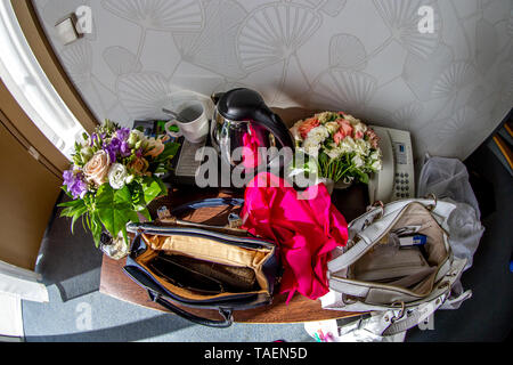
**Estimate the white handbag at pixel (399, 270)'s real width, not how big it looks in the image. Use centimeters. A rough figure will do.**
I'd put it at 35 centimeters.

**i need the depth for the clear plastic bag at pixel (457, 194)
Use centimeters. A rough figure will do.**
Around 97 centimeters.

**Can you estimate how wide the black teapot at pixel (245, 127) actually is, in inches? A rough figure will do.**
Around 7 inches across.

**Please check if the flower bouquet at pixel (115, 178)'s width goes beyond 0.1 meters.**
yes

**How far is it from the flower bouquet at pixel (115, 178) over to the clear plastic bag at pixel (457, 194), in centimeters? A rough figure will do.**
Around 90 centimeters.

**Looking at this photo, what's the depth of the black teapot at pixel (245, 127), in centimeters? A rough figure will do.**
67 centimeters from the camera.

